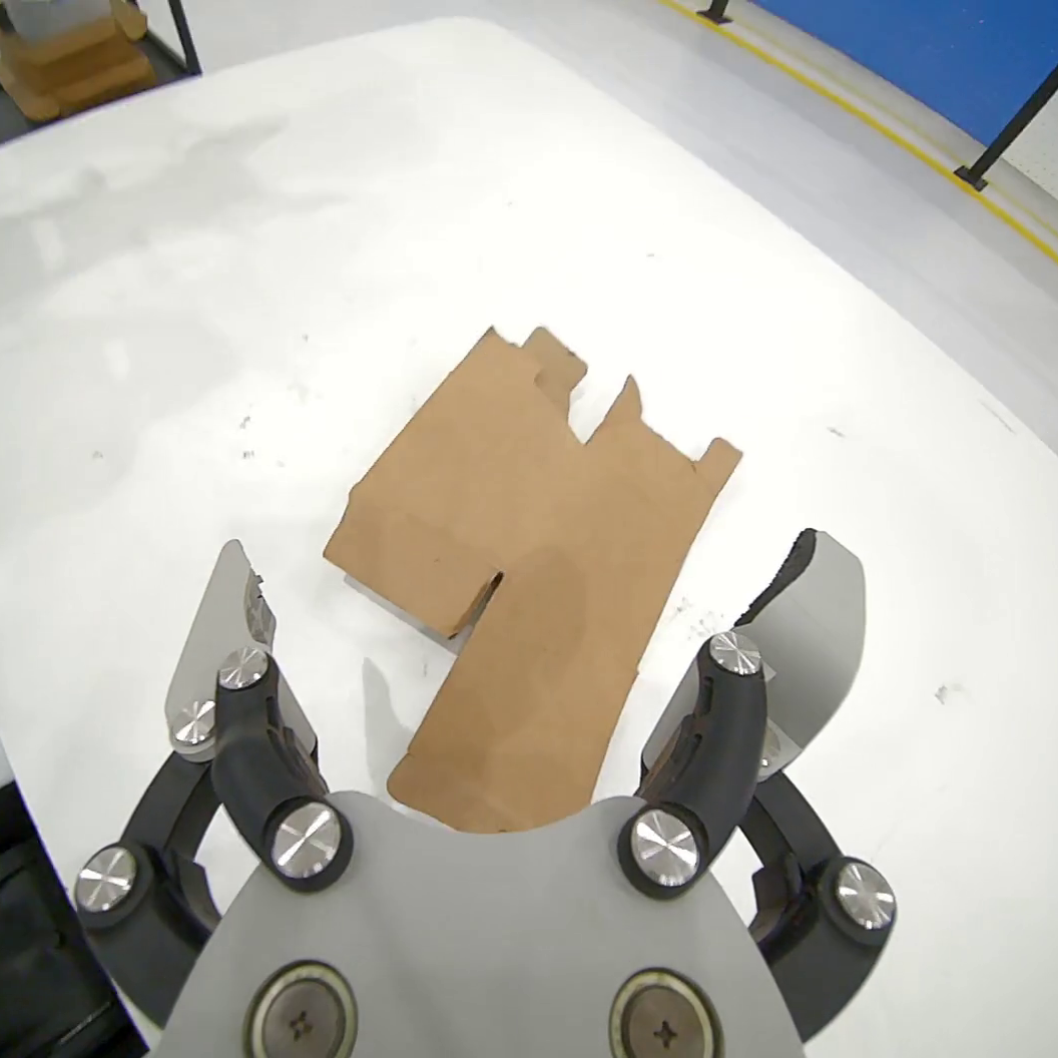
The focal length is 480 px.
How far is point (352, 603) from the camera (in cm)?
23.1
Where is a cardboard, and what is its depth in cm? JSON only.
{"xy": [487, 494], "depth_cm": 24.4}
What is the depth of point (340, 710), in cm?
21.2
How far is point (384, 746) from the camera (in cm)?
20.8
